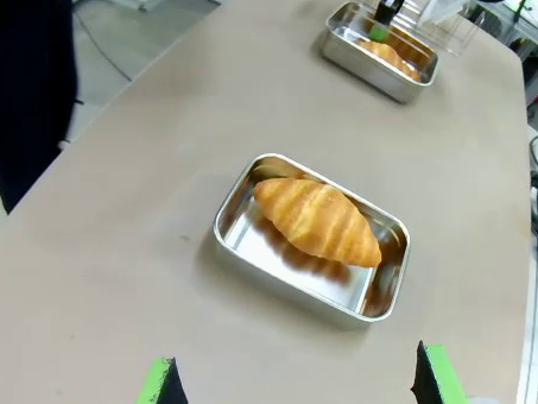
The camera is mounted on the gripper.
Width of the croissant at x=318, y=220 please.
7.1 cm

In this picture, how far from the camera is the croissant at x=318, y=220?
42.0 cm

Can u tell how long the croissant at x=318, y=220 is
11.8 cm

